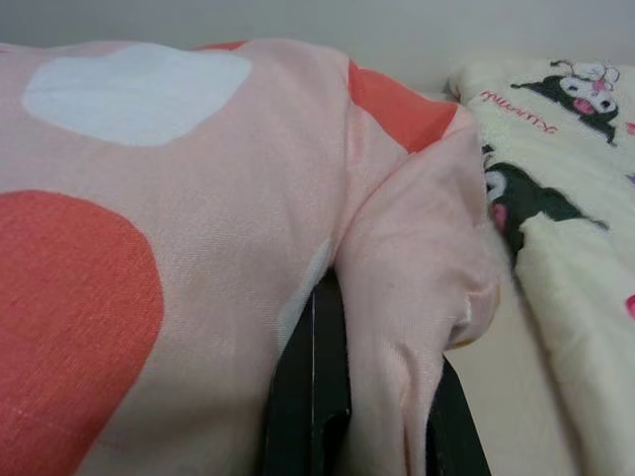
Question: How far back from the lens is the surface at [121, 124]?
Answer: 3.4 inches

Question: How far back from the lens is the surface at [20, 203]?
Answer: 2.7 inches

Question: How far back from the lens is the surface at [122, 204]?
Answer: 2.9 inches

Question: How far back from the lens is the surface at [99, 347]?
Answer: 2.5 inches

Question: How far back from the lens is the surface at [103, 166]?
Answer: 3.1 inches

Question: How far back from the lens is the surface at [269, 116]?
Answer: 4.2 inches

